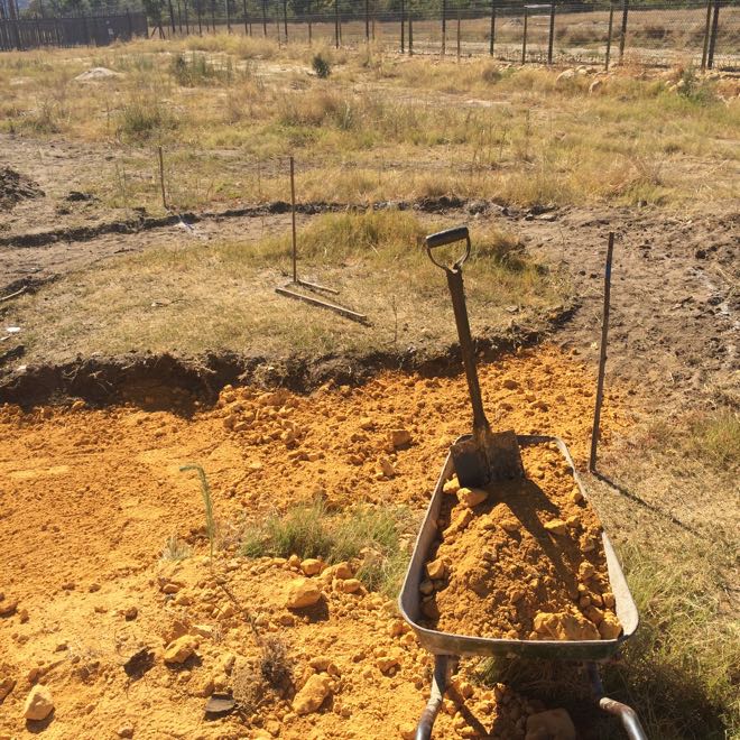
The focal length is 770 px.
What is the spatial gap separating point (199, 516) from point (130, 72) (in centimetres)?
2309

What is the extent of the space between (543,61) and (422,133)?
13.4 metres

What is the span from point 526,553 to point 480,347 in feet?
10.6

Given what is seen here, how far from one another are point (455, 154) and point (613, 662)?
35.4ft

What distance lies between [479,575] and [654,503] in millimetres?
1795

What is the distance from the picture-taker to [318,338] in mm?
5922

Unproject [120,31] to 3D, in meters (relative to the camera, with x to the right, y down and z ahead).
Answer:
(-16.15, -21.89, 49.66)

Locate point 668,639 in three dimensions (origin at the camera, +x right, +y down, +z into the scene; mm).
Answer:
(1220, 1101, 3131)

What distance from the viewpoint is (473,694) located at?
2965mm

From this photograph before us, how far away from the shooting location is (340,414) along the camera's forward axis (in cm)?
525

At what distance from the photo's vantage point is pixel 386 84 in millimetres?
22094

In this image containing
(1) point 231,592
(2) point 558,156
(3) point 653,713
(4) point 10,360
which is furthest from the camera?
(2) point 558,156

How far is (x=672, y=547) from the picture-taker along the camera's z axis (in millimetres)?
3789

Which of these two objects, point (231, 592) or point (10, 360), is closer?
point (231, 592)

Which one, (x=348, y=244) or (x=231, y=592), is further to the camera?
(x=348, y=244)

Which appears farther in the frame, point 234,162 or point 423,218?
point 234,162

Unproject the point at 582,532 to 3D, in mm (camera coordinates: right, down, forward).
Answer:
(842, 642, 3039)

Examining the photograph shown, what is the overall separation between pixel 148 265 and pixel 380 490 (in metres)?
4.21

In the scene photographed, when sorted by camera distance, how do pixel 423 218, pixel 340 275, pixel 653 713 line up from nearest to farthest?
pixel 653 713, pixel 340 275, pixel 423 218

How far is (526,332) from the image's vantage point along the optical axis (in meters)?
6.14

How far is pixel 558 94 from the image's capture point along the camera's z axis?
18.4 meters

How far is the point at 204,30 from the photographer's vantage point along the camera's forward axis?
51.8 meters

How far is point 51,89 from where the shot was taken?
20.7 metres
